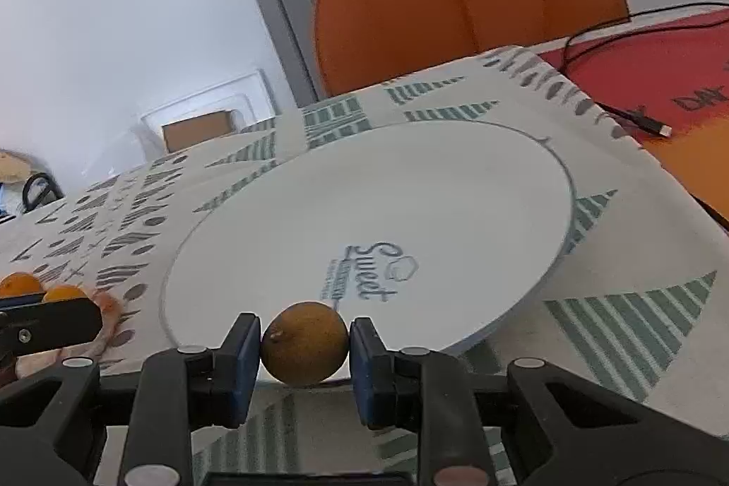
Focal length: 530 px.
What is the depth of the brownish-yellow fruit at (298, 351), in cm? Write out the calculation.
True size ≈ 2.2 cm
Edges: (274, 376), (336, 314)
Size in pixels = √((336 - 274)² + (376 - 314)²) = 88 px
Distance from the camera = focal length × true size / size in pixels = 530 × 2.2 / 88 = 13.2 cm
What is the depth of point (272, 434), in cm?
20.3
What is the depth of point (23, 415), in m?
0.075
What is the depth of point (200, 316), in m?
0.248
